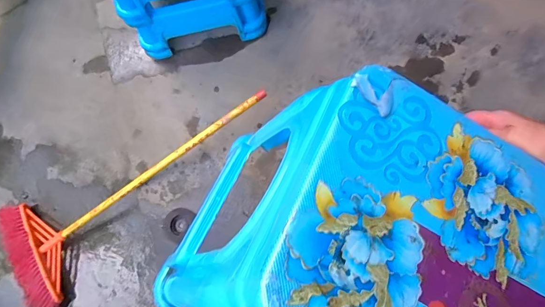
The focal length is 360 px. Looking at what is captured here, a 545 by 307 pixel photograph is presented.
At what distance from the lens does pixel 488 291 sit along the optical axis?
0.351 metres

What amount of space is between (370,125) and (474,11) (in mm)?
1110

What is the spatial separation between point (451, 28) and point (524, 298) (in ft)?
3.382

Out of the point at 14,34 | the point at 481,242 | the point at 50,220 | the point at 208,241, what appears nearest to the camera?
the point at 481,242

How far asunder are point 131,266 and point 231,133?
524 mm

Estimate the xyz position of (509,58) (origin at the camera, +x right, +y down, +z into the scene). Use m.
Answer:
(0.721, -0.291, 1.135)

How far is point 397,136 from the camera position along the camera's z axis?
370mm

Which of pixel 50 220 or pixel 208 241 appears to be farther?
pixel 50 220

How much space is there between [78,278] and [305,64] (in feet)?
3.248

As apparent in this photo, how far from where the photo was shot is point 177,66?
3.931ft

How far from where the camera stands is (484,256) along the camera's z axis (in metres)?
0.359

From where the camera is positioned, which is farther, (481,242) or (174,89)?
(174,89)

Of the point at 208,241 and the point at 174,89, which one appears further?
the point at 174,89

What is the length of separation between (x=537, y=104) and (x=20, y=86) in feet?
5.561

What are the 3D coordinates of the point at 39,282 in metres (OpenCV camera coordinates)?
(-0.713, 0.393, 1.091)

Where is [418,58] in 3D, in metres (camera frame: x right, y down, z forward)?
(0.453, -0.296, 1.151)

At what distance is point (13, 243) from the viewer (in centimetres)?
113.5

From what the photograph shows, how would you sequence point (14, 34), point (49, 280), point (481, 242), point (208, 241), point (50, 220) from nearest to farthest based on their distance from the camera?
point (481, 242)
point (208, 241)
point (49, 280)
point (50, 220)
point (14, 34)

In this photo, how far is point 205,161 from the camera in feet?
3.612

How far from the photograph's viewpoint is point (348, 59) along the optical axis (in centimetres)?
110.2

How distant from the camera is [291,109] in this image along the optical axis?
518 mm

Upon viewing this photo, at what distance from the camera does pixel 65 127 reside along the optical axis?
1.267 metres

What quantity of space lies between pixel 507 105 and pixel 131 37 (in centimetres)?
118.9
